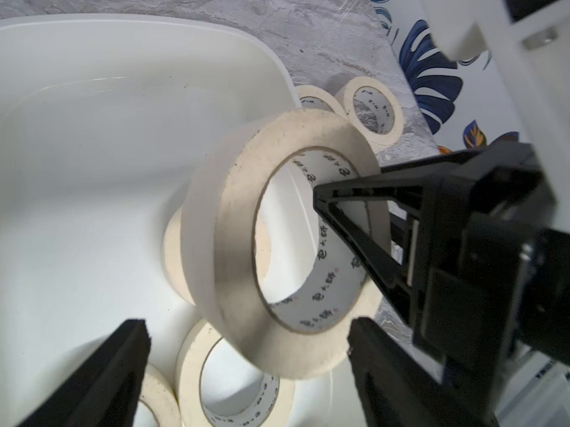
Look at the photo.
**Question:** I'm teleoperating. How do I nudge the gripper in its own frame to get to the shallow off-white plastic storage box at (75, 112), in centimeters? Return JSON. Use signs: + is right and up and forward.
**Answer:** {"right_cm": -19.8, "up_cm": 0.5, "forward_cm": 25.6}

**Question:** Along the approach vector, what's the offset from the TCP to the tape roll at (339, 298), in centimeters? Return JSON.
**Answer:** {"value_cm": 5.2}

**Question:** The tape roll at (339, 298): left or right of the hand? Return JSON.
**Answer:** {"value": "right"}

